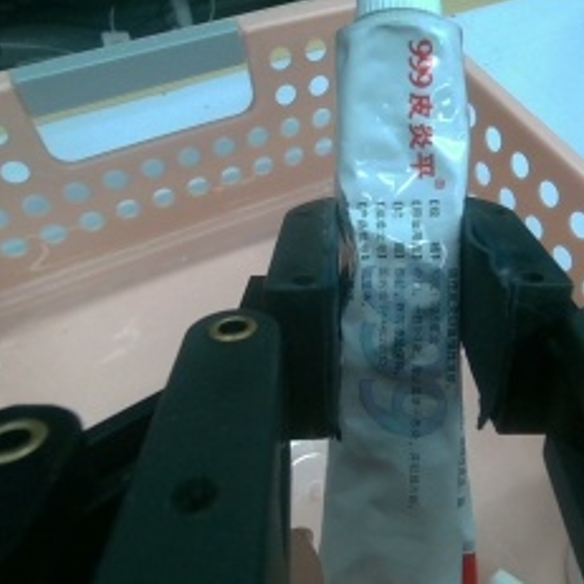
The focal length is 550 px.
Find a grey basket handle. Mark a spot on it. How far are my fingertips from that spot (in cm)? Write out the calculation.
Where the fingertips would meet: at (391, 257), depth ≈ 10.8 cm
Grey basket handle: at (64, 84), depth ≈ 18.5 cm
Forward = object depth - fingertip depth = 18.5 - 10.8 = 7.7 cm
Right of the fingertips ≈ -10.7 cm
Down from the fingertips ≈ -6.2 cm
Straight-line distance = sqrt(forward^2 + right^2 + down^2) = sqrt(7.7^2 + (-10.7)^2 + (-6.2)^2) = 14.6 cm
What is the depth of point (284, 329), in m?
0.081
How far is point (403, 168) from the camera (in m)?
0.088
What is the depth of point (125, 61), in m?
0.189
